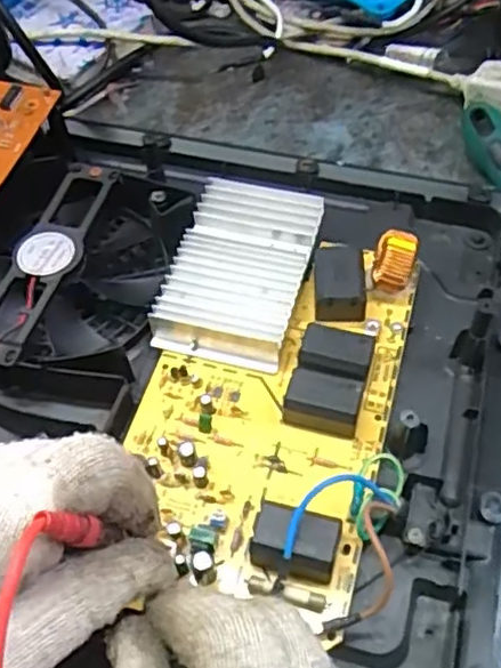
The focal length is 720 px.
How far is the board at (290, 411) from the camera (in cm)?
35.6
